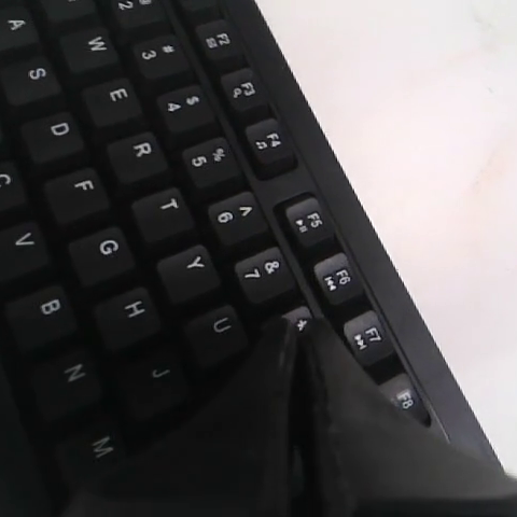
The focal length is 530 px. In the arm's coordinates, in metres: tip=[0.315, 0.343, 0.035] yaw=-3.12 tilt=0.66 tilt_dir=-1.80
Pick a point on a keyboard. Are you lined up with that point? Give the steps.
Keyboard: pixel (153, 204)
Going straight down, the gripper lands at: (277, 385)
Offset right in the picture ≈ -0.036 m
Offset up in the picture ≈ 0.049 m
Picture right, in the arm's axes = (cos(yaw), sin(yaw)) = (cos(-3.12), sin(-3.12)) = (-1.000, -0.022)
Picture up, in the arm's axes = (-sin(yaw), cos(yaw)) = (0.022, -1.000)
Move = offset right · picture right + offset up · picture up = -0.036 · (-1.000, -0.022) + 0.049 · (0.022, -1.000) = (0.037, -0.048) m
Goal = tip + move = (0.315, 0.343) + (0.037, -0.048) = (0.352, 0.295) m
Length of the move = √(0.037² + (-0.048)²) = 0.061 m
Lined up (within 0.02 m)? 0.061 ≥ 0.02, so no
